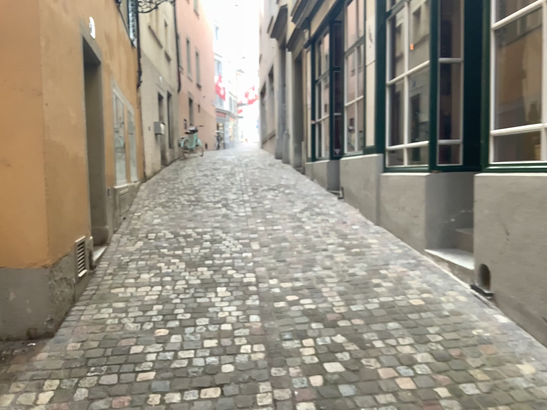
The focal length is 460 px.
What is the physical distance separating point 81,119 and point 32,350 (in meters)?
1.78

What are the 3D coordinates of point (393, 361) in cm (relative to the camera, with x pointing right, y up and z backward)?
(69, -86, -255)

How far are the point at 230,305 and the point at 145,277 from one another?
998 mm

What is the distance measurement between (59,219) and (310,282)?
193 cm

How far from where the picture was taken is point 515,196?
115 inches

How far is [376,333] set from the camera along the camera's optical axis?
2.86m

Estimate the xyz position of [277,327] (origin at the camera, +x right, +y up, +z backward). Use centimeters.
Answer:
(6, -79, -299)

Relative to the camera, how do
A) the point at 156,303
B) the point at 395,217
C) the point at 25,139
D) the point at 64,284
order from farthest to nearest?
the point at 395,217 → the point at 156,303 → the point at 64,284 → the point at 25,139

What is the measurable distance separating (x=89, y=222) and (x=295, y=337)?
82.8 inches

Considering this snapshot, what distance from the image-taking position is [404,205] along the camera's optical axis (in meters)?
4.71

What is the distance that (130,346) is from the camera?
110 inches

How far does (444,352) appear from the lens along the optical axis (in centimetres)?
262

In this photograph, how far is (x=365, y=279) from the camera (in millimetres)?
3740

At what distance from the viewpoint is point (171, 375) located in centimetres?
247

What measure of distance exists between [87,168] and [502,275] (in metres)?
3.28

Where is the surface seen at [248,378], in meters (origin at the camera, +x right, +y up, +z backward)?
(-0.11, -0.91, -2.43)

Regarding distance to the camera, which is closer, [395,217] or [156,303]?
[156,303]

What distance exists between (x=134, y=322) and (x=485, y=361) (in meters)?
2.17

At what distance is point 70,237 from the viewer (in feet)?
10.5

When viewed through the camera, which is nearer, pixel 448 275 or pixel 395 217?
pixel 448 275

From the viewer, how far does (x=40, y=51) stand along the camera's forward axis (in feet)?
9.37

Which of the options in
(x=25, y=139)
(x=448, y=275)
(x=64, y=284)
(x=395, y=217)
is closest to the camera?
(x=25, y=139)
